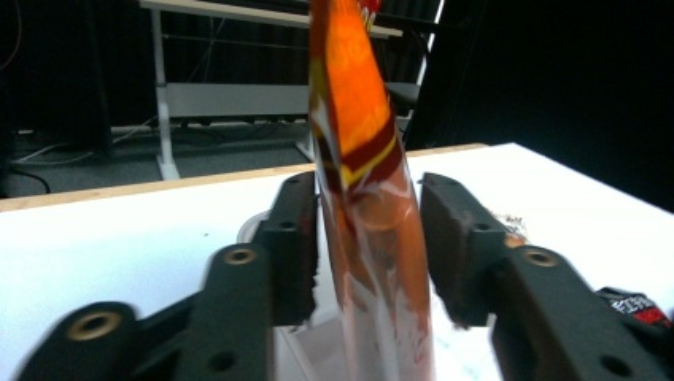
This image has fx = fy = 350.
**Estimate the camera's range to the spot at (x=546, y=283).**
approx. 61 millimetres

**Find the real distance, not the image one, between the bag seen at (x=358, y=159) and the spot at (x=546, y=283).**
approx. 41 millimetres

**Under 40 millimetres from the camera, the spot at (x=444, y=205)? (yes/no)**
no

